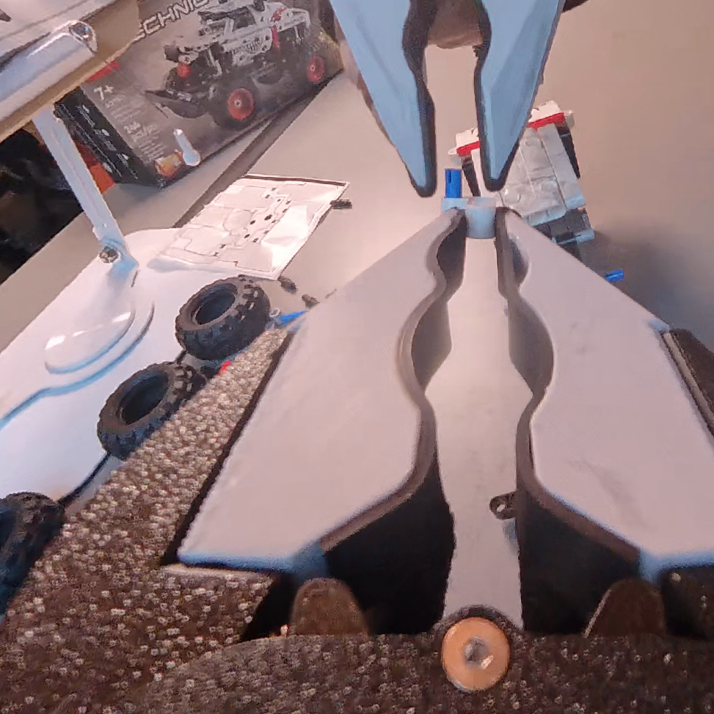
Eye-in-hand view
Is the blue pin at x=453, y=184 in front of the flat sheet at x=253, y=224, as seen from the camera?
yes
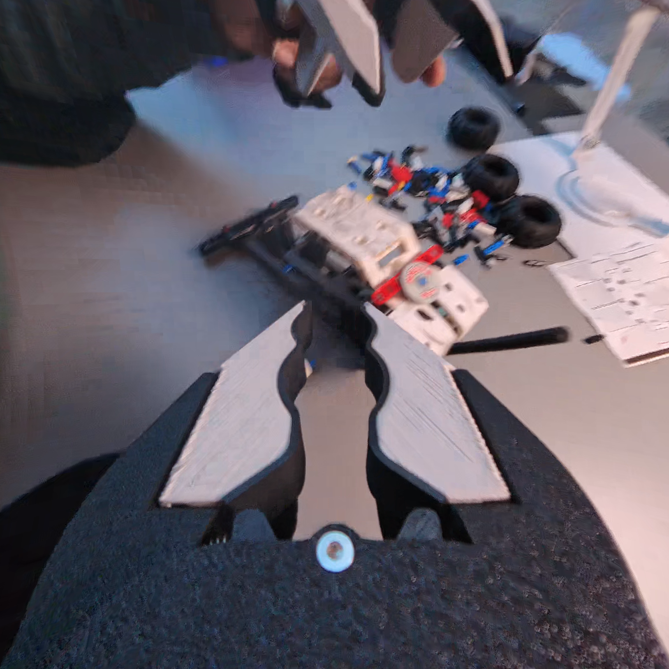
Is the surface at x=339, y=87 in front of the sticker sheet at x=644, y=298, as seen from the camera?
no
